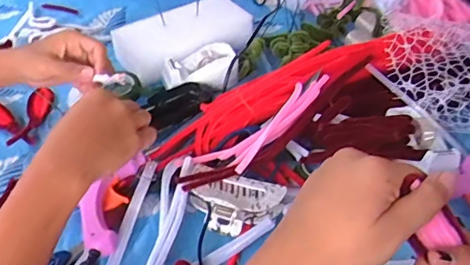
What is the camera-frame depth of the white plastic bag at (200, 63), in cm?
67.1
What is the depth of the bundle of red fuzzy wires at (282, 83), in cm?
59.1
